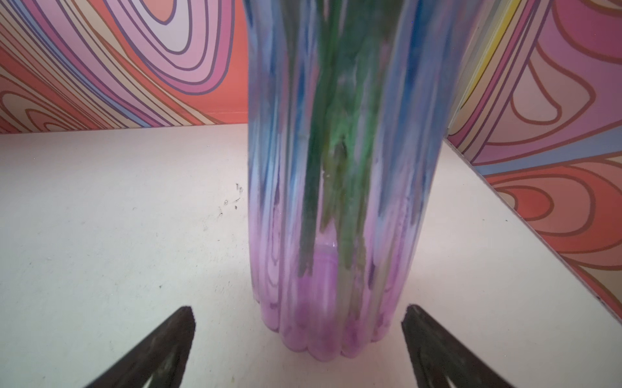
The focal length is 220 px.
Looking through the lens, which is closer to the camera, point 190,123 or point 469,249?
point 469,249

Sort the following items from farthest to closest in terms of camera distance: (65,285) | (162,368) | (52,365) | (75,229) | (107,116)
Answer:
1. (107,116)
2. (75,229)
3. (65,285)
4. (52,365)
5. (162,368)

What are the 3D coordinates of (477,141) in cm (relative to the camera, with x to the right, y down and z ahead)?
(29.3, -7.9, 35.5)

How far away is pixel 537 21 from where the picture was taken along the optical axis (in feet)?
0.86

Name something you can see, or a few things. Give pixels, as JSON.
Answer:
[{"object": "purple-blue vase", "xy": [336, 201]}]

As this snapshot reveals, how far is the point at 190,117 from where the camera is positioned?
15.99 inches

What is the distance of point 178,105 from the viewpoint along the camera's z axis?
391 millimetres

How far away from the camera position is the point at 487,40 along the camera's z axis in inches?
12.66

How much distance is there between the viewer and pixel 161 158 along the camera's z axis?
0.31 metres

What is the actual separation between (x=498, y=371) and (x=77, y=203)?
1.364 ft

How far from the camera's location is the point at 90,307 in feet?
0.57

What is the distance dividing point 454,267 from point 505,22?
1.106ft

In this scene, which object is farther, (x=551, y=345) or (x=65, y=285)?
(x=65, y=285)

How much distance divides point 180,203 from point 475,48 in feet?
1.55

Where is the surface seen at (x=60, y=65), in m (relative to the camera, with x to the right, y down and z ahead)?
(-0.377, -0.191, 0.344)

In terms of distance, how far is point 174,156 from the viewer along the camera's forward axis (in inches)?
12.36

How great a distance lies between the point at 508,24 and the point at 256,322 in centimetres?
46.3

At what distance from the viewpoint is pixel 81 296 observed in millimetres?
179
